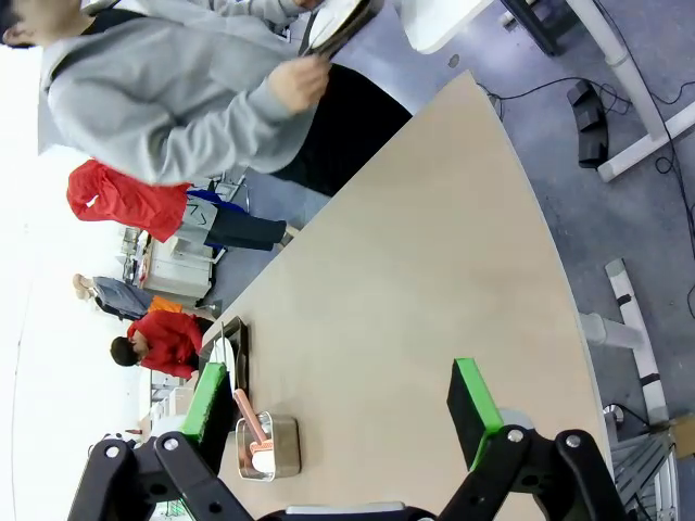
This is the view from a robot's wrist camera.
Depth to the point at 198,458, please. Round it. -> The camera is 9 cm from the point at 198,458.
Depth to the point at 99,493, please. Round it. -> The camera is 7 cm from the point at 99,493.
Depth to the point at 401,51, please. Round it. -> The camera is 215 cm from the point at 401,51.
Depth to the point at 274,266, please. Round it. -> The camera is 88 cm from the point at 274,266.
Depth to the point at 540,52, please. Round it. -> The camera is 136 cm from the point at 540,52.
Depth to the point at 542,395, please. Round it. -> The camera is 32 cm from the point at 542,395.
